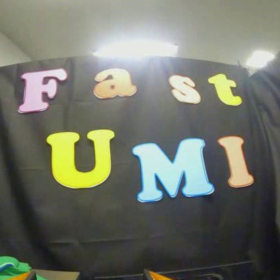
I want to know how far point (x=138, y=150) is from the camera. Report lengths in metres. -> 1.032 metres
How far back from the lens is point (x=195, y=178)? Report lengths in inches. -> 39.4 inches
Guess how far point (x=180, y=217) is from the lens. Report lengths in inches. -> 36.2 inches
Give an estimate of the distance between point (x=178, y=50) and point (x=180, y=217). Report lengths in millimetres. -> 2716 millimetres
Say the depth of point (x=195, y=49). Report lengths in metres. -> 2.824 metres
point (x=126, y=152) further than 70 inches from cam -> No
